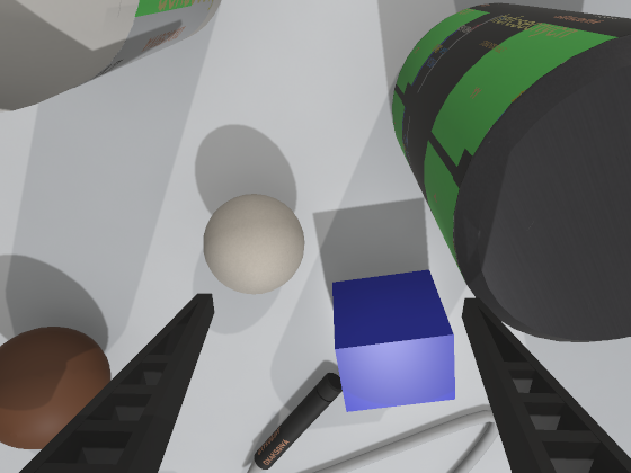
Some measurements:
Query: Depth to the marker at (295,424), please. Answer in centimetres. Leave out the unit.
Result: 27.0
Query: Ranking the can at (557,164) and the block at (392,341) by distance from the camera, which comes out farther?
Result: block
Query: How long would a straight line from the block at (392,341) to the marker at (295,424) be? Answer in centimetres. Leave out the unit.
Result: 11.0
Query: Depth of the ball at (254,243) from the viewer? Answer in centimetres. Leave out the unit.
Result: 18.1
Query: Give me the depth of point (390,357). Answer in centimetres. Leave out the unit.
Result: 19.6
